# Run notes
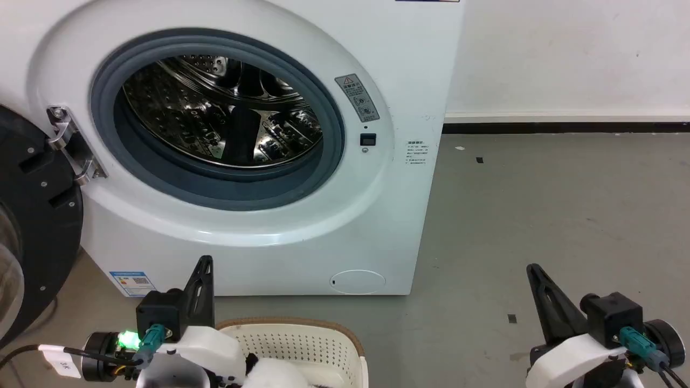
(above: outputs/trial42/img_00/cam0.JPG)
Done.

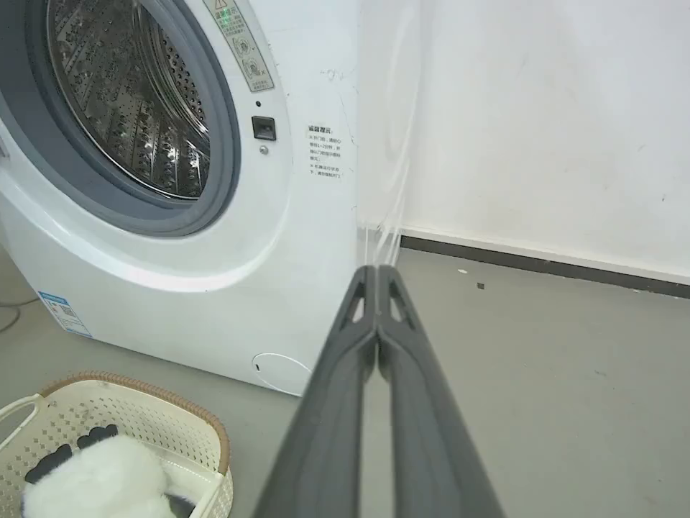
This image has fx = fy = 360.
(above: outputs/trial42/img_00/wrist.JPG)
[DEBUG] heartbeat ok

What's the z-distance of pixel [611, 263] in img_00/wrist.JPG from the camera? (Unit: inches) 32.5
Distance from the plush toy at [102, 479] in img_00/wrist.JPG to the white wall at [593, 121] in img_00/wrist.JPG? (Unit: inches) 39.1
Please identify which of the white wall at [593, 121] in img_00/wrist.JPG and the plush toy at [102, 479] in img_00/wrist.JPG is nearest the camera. plush toy
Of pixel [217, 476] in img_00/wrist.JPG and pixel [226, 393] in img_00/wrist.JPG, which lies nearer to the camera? pixel [217, 476] in img_00/wrist.JPG
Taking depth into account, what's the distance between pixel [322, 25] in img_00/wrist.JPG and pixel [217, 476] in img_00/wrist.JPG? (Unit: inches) 18.3
